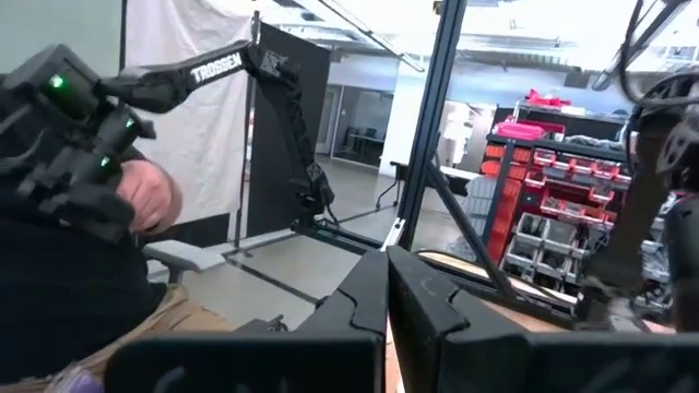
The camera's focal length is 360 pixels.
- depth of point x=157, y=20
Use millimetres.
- Roughly 1794 millimetres from the viewpoint.
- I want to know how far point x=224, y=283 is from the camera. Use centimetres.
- Maybe 215.6 centimetres.
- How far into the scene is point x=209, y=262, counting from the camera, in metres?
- 0.927 metres, roughly.
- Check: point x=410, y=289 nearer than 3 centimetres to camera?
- Nope.
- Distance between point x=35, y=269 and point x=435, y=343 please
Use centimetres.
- Close to 67.2 centimetres.
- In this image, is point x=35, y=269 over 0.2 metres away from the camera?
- Yep.
